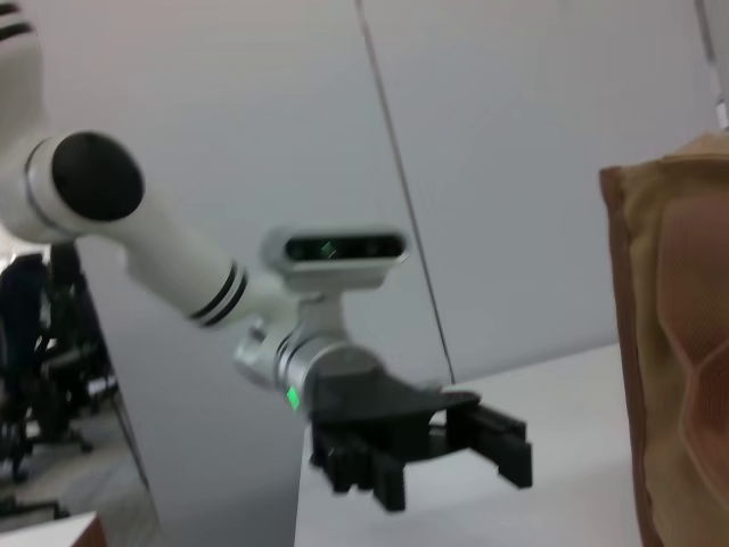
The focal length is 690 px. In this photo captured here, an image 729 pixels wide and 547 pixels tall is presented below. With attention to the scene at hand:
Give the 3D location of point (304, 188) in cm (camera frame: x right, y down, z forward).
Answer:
(-8.2, -10.6, 83.8)

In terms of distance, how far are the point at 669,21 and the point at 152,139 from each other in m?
0.638

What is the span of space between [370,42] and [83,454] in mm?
2414

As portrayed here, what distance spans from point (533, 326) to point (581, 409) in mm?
232

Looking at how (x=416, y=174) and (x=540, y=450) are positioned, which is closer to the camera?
(x=540, y=450)

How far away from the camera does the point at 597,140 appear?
85.1cm

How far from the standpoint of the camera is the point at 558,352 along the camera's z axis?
0.873m

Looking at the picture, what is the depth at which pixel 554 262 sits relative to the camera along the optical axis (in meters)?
0.863

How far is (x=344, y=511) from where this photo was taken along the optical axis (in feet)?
1.811

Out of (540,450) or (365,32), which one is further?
(365,32)

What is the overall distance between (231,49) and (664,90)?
0.525 meters

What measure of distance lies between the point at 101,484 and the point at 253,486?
168.4 centimetres

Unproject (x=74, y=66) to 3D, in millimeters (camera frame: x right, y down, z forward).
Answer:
(-349, -245, 817)

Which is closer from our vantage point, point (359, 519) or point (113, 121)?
point (359, 519)

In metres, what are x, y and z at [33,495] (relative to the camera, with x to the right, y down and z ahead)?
(-1.158, 0.752, 2.383)

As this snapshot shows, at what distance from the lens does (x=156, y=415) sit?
844 millimetres

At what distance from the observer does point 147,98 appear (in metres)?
0.823

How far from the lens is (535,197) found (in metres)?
0.853

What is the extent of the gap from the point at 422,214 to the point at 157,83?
1.150 ft

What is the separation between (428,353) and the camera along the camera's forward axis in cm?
86.2

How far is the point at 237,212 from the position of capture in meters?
0.838
